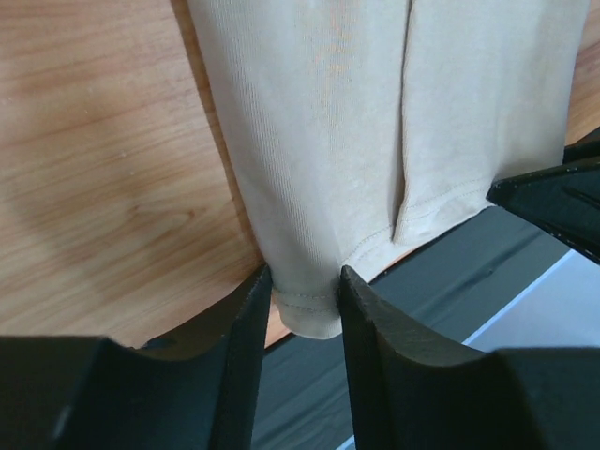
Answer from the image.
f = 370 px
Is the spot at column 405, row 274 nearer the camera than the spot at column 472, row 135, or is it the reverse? The spot at column 472, row 135.
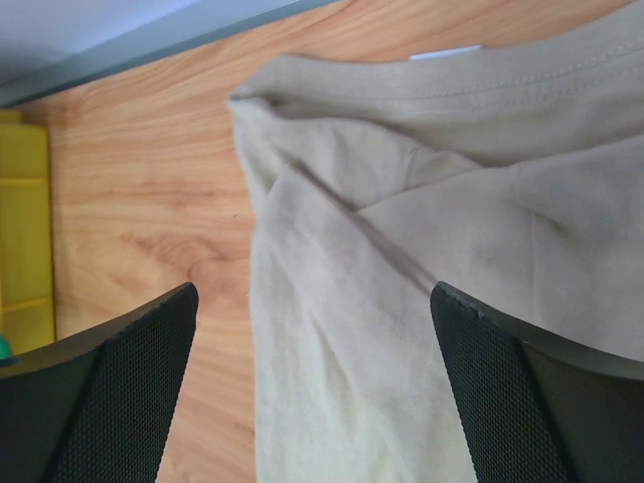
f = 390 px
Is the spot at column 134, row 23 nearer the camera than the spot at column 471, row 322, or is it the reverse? The spot at column 471, row 322.
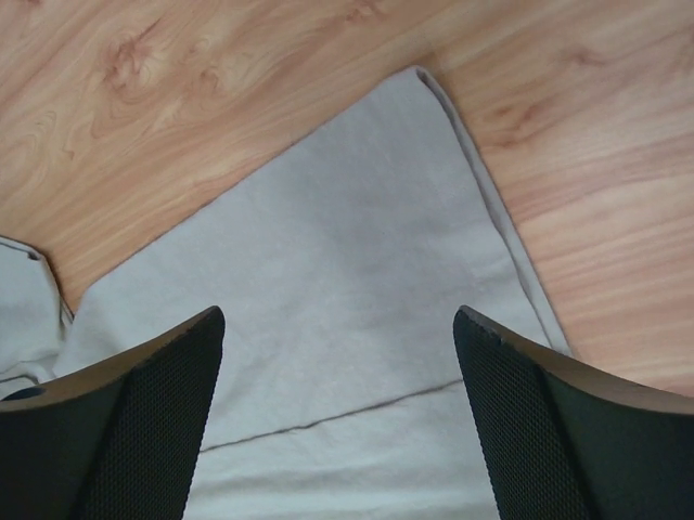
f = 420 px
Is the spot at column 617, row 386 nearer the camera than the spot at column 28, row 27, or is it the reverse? The spot at column 617, row 386.
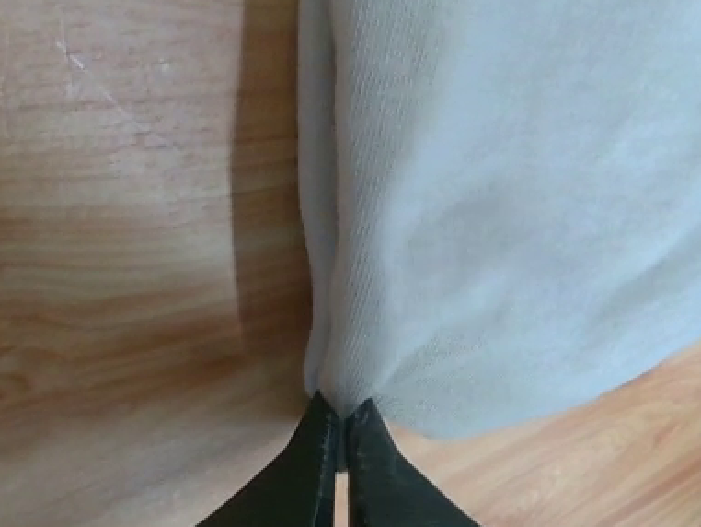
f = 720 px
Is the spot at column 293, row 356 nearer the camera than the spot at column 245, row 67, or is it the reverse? The spot at column 245, row 67.
